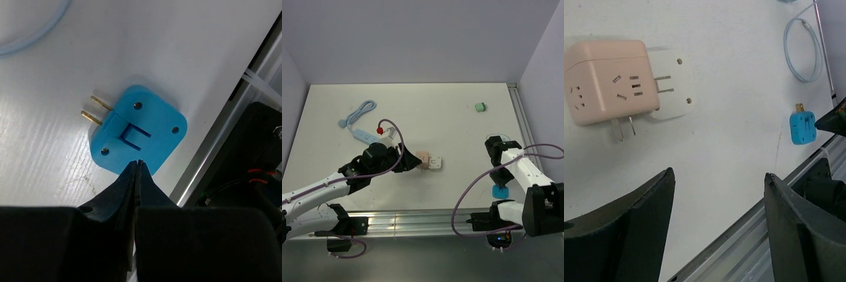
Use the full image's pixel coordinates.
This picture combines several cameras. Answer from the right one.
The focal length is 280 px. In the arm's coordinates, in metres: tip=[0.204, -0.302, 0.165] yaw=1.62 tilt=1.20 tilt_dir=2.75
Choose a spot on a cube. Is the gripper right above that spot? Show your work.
Cube: at (607, 79)
Where the gripper would land: (601, 177)
Offset right in the picture ~ -0.025 m (measured parallel to the ground, though from here the point appears right of the landing spot)
Offset up in the picture ~ 0.070 m
Picture right, in the arm's axes = (cos(yaw), sin(yaw)) = (cos(1.62), sin(1.62)) = (-0.049, 0.999)
Picture up, in the arm's axes = (-sin(yaw), cos(yaw)) = (-0.999, -0.049)
Move = offset right * picture right + offset up * picture up = -0.025 * (-0.049, 0.999) + 0.070 * (-0.999, -0.049) = (-0.069, -0.028) m
Goal = tip + move = (0.204, -0.302) + (-0.069, -0.028) = (0.135, -0.330) m
Length of the move = sqrt((-0.069)**2 + (-0.028)**2) = 0.074 m
Lined up (within 0.02 m)? 0.074 >= 0.02, so no
